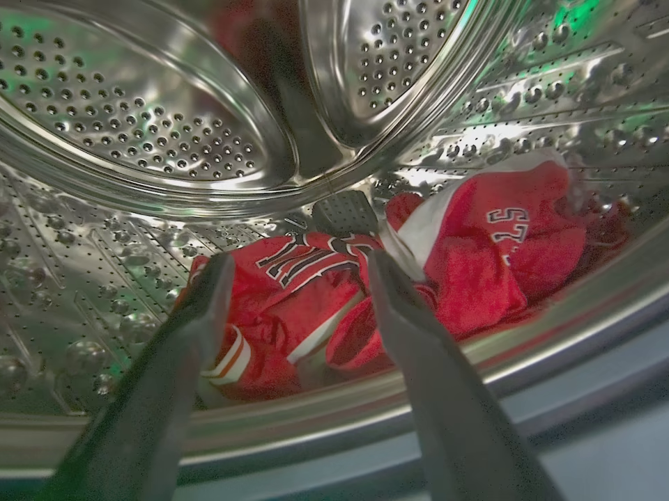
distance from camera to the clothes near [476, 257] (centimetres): 21.4
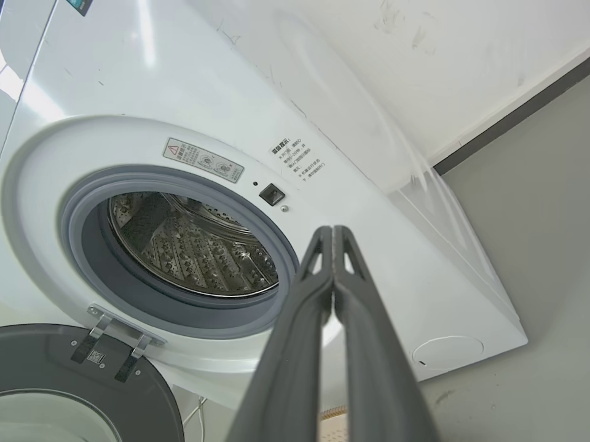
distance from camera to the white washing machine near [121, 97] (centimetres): 29.2
